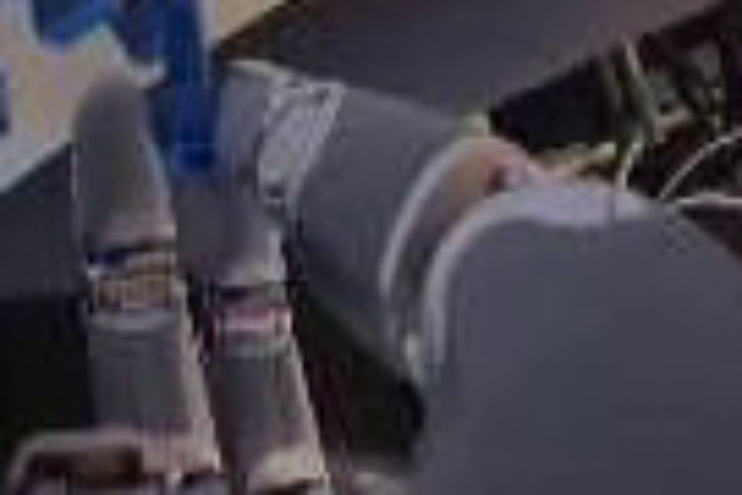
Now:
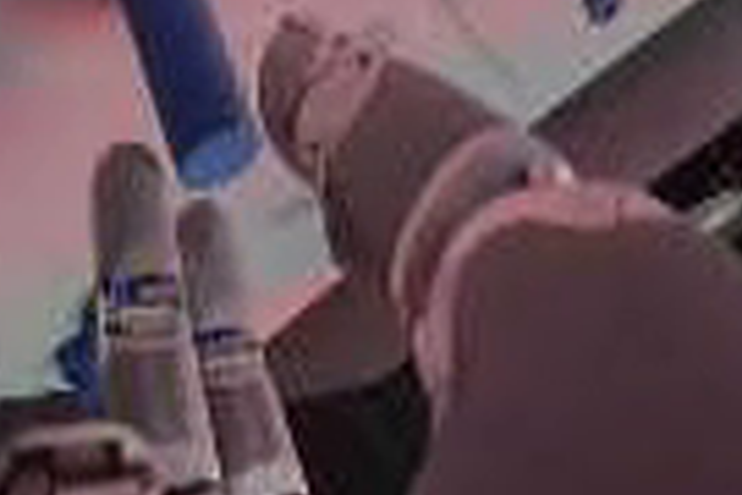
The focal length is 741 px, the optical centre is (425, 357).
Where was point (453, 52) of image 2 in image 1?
out of view
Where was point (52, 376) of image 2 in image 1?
out of view
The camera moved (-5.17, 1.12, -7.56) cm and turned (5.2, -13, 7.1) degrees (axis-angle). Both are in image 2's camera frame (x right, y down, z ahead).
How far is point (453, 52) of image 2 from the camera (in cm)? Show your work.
Match in image 1: out of view, so can't triangulate
Estimated depth ≈ 25.1 cm
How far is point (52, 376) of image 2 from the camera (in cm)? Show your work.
Match in image 1: out of view, so can't triangulate
Estimated depth ≈ 27.3 cm
